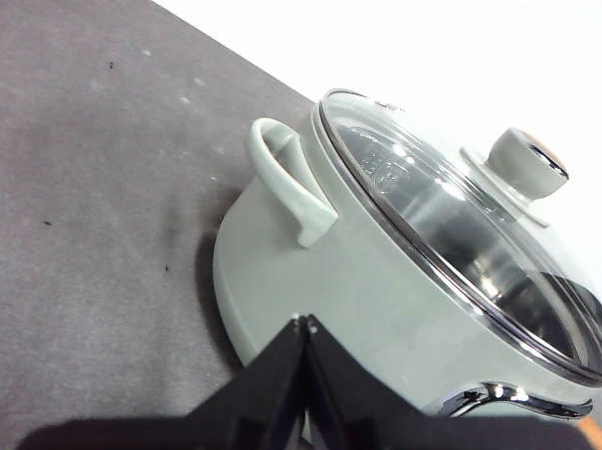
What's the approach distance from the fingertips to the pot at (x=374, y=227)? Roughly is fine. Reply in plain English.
The along-axis distance from the fingertips to the pot works out to 0.07 metres.
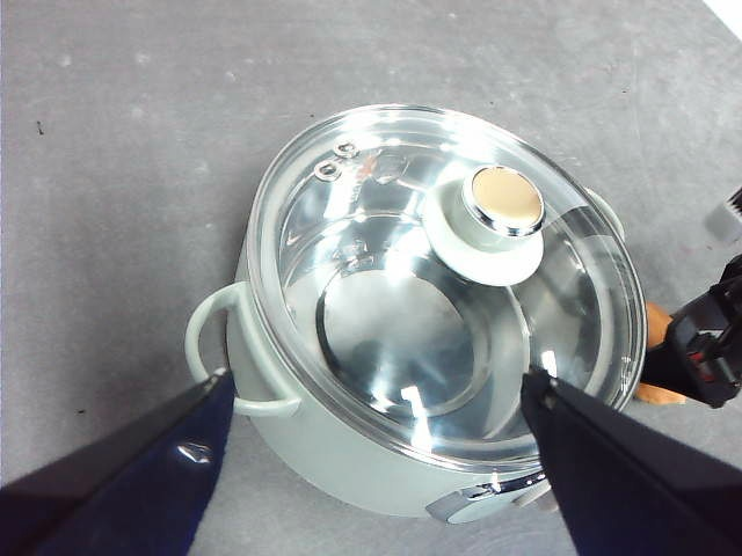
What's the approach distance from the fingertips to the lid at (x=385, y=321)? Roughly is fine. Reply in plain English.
The along-axis distance from the fingertips to the lid at (x=385, y=321) works out to 0.25 metres.
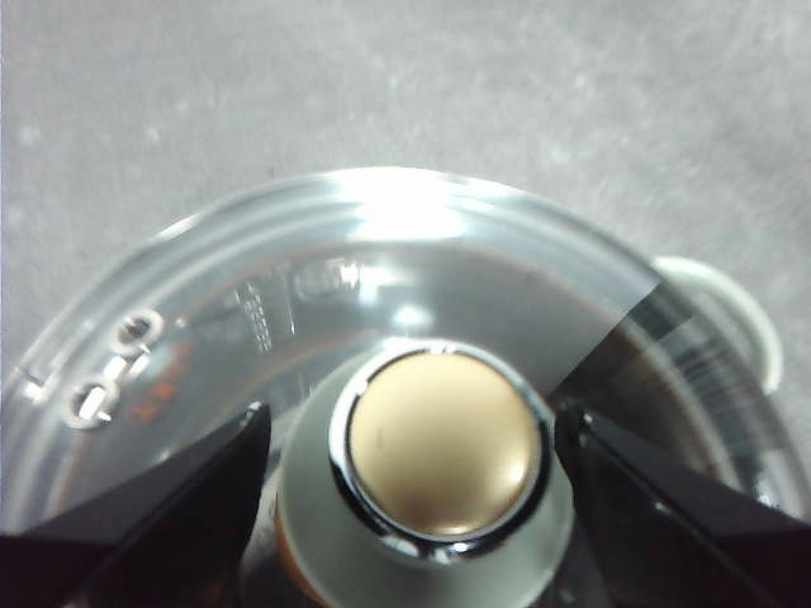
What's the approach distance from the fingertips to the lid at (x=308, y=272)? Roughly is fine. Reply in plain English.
The along-axis distance from the fingertips to the lid at (x=308, y=272) works out to 0.09 metres.
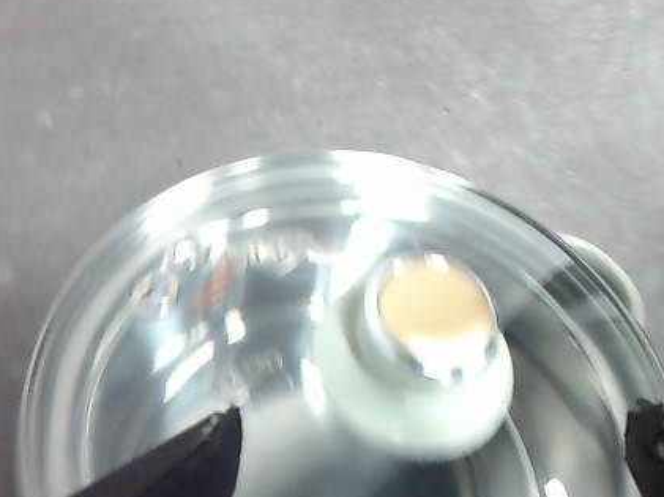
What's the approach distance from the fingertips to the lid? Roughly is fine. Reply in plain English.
The along-axis distance from the fingertips to the lid works out to 0.08 metres.
